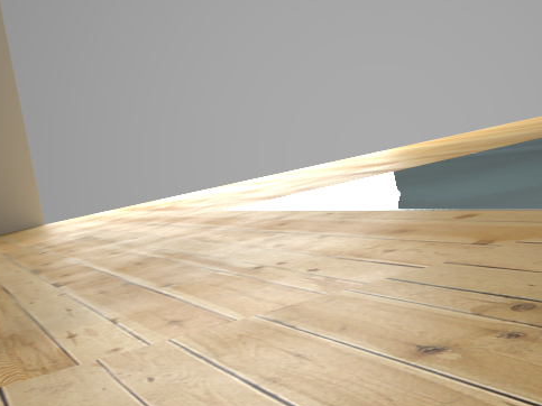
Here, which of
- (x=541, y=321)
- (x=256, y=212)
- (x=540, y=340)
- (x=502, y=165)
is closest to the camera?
(x=540, y=340)

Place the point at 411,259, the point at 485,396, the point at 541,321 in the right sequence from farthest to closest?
the point at 411,259 > the point at 541,321 > the point at 485,396

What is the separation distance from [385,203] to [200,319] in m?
1.28

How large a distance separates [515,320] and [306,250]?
3.24ft

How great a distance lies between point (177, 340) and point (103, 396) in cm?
23

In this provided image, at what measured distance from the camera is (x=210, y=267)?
203 cm

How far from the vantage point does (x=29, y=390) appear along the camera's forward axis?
119 centimetres

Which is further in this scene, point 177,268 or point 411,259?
point 177,268

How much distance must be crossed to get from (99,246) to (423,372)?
2.55 m

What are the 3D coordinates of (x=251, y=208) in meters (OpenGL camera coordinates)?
(-0.07, -0.02, -3.62)

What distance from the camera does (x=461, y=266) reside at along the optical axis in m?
1.37

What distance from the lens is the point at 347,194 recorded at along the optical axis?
3.28 meters

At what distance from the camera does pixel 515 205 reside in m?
1.94

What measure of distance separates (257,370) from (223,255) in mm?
1189

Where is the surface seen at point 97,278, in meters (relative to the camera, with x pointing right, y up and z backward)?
(-0.38, -0.16, -2.29)

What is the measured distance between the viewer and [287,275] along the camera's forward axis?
1.67 m

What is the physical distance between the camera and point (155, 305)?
1657 mm

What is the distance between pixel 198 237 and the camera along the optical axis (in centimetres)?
284

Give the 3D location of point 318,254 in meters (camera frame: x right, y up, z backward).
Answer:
(0.09, -0.09, -1.87)

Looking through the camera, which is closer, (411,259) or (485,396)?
(485,396)

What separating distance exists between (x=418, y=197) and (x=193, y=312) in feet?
3.97

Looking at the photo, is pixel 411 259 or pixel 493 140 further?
pixel 493 140

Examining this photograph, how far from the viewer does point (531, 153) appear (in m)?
3.40
